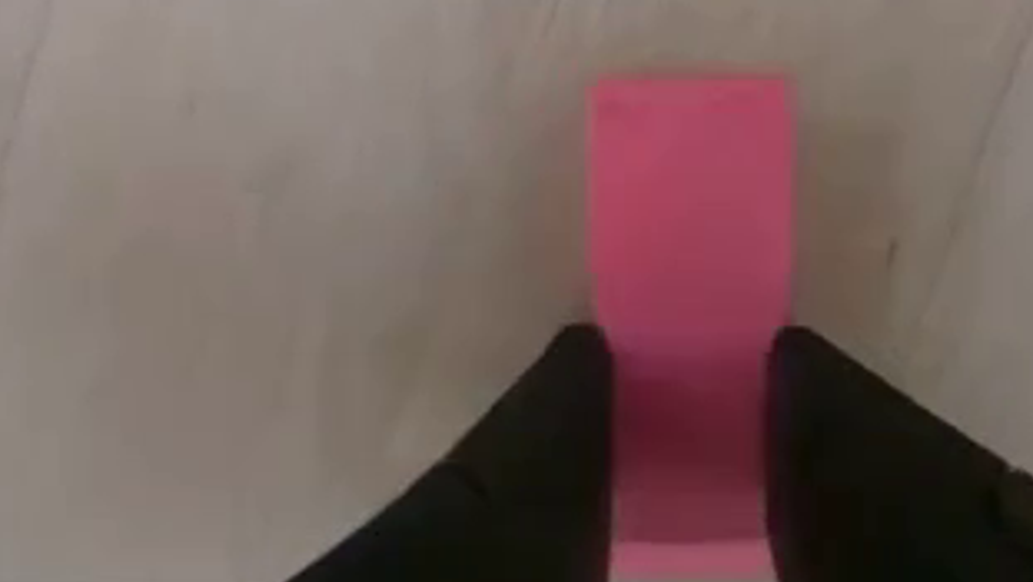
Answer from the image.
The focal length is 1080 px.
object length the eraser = 1.7 inches
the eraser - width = 0.6 inches
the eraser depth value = 3.7 inches
